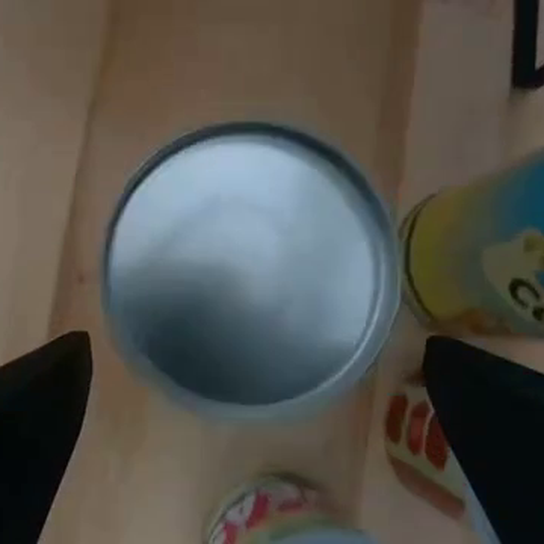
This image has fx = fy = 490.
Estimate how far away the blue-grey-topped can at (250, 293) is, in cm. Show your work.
Real size ≈ 7.2 cm
Opposite edges: (250, 123), (250, 417)
Size in pixels = 417 − 123 = 294 px
Distance = focal length × real size / size in pixels = 490 × 7.2 / 294 = 12.0 cm
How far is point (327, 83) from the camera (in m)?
0.222
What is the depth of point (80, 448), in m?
0.194
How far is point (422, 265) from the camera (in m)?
0.196
